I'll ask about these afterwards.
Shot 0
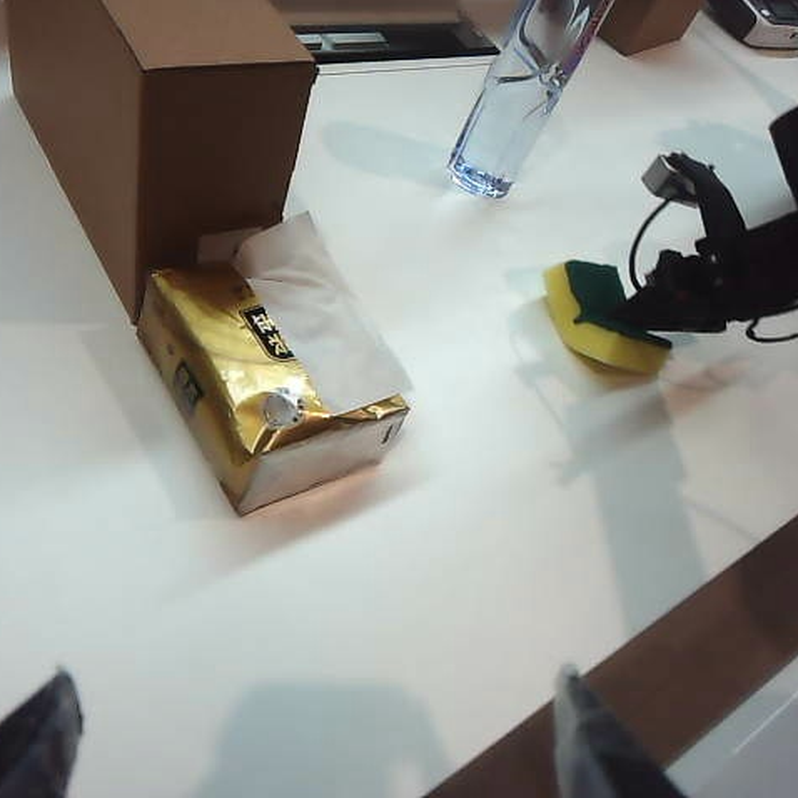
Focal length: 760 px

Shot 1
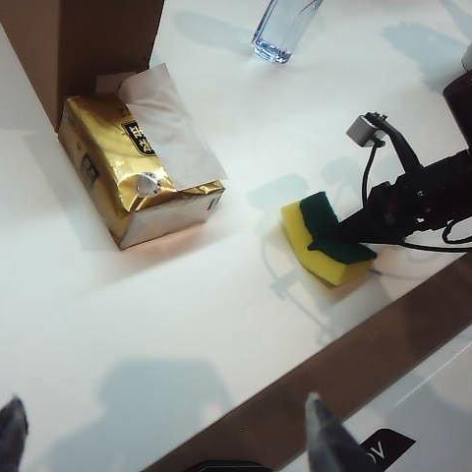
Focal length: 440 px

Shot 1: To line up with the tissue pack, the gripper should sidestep left.
